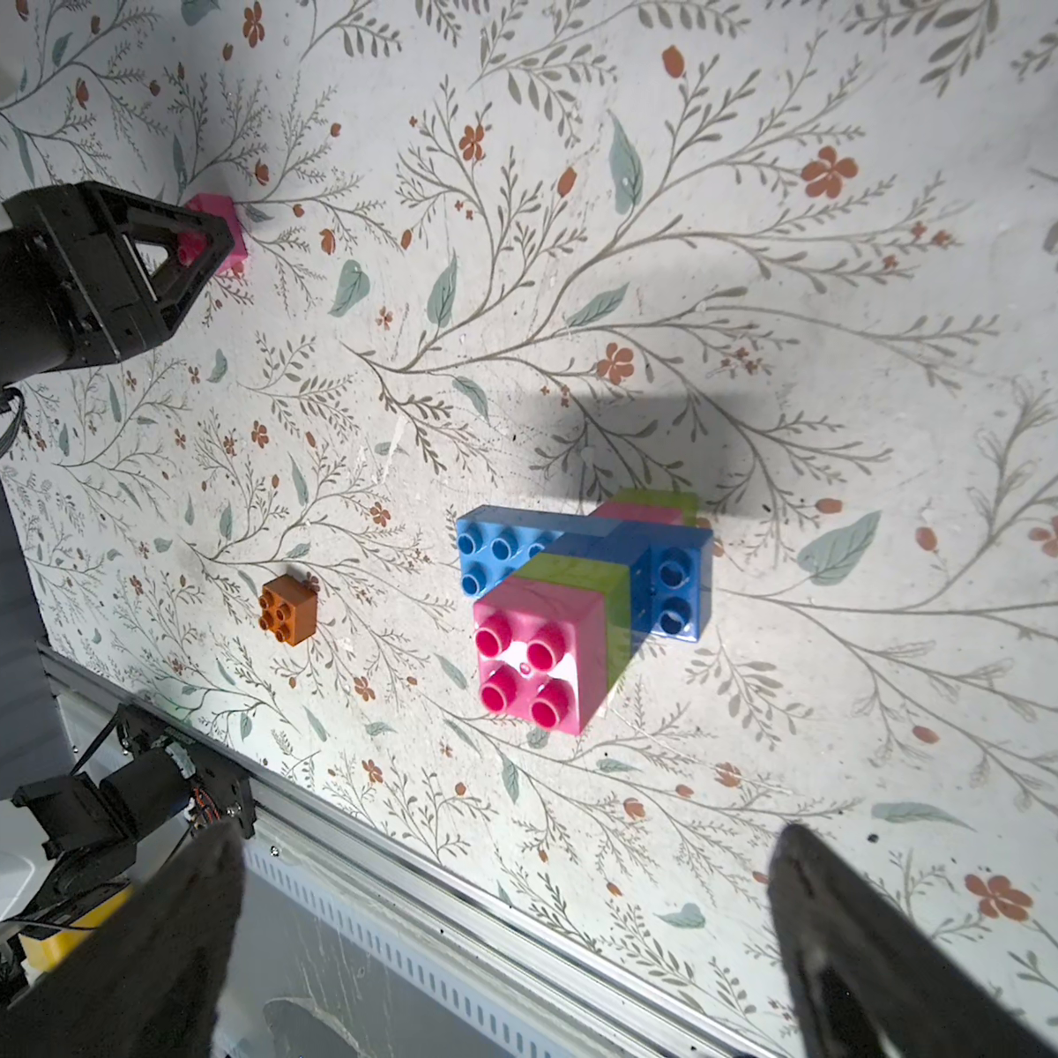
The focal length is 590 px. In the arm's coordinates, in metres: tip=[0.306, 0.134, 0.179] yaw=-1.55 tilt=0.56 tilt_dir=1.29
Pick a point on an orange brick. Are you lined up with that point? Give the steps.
Orange brick: pixel (287, 610)
Where the gripper would land: (705, 587)
Error right in the image ≈ -0.265 m
Error up in the image ≈ -0.091 m
Image right, in the arm's axes = (cos(yaw), sin(yaw)) = (cos(-1.55), sin(-1.55)) = (0.021, -1.000)
Image up, in the arm's axes = (-sin(yaw), cos(yaw)) = (1.000, 0.021)
Move = error right * image right + error up * image up = -0.265 * (0.021, -1.000) + (-0.091) * (1.000, 0.021) = (-0.097, 0.263) m
Target = tip + move = (0.306, 0.134) + (-0.097, 0.263) = (0.209, 0.397) m
Distance to move = sqrt((-0.097)^2 + 0.263^2) = 0.280 m
Lined up (within 0.02 m)? 0.280 >= 0.02, so no
